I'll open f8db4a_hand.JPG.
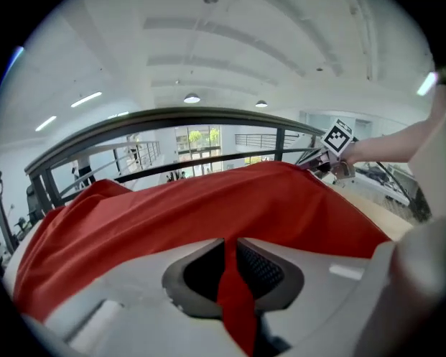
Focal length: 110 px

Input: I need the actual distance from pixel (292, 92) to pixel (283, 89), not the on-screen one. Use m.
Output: around 0.42 m
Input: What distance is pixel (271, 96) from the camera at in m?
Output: around 4.46 m
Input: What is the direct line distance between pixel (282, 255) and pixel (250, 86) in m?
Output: around 6.31 m
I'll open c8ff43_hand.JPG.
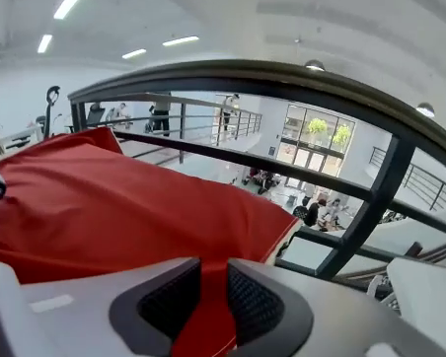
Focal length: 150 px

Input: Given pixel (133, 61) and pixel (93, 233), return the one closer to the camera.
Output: pixel (93, 233)
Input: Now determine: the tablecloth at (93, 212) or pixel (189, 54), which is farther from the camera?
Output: pixel (189, 54)
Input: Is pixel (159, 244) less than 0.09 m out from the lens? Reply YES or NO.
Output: NO
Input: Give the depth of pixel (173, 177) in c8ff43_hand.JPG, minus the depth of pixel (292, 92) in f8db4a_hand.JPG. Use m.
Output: -3.37 m
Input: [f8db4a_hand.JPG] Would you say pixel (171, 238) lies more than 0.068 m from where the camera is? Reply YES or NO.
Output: YES
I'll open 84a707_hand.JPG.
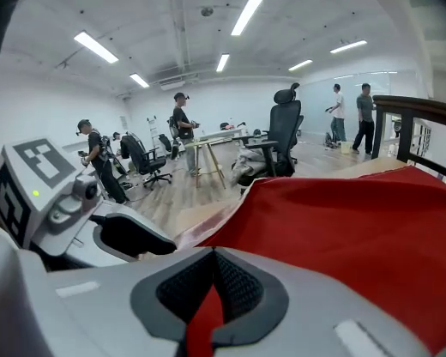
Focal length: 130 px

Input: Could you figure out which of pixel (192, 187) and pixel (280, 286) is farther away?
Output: pixel (192, 187)
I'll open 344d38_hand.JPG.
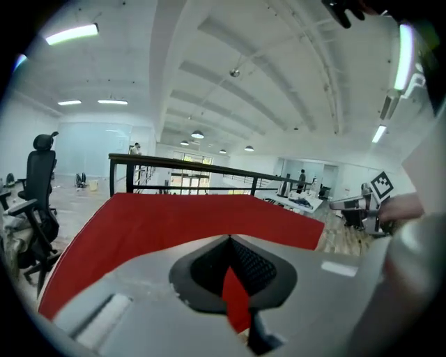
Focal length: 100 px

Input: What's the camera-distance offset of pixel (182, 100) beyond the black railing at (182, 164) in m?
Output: around 2.67 m
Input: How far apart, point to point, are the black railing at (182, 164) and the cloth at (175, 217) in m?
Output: around 0.52 m
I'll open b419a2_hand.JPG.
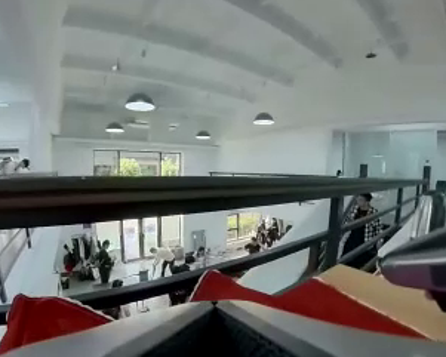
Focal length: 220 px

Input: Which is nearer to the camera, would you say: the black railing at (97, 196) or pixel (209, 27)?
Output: the black railing at (97, 196)
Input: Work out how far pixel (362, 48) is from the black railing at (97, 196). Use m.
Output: around 5.61 m
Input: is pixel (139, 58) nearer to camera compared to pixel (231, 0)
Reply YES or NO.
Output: NO
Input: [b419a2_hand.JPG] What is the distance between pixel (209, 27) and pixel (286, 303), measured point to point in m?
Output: around 4.55 m
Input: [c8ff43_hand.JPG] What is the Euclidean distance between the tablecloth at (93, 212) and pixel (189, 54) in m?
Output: around 6.15 m
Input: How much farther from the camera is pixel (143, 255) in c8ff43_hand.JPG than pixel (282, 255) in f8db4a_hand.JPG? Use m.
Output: 0.07 m
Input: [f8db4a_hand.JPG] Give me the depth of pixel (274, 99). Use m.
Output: around 4.47 m
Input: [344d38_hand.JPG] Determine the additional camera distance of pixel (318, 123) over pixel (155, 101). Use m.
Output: around 1.80 m
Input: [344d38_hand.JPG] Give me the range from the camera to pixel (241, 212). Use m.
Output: around 0.65 m
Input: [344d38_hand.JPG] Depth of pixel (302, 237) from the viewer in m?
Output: around 0.42 m
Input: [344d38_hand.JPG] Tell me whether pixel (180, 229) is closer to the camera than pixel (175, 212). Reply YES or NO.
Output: YES
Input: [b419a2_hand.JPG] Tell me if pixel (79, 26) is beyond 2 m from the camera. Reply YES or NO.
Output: YES
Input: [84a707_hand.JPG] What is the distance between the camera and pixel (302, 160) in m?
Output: around 2.68 m
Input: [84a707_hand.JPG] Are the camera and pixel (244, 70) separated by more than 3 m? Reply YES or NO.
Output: YES
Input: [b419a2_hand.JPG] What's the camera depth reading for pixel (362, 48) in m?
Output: around 4.04 m
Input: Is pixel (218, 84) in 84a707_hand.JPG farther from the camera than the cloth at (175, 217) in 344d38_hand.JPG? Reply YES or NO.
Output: YES
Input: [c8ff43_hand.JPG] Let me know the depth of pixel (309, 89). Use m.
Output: around 0.27 m
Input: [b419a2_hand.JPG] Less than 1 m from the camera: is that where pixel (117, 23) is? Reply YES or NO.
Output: NO
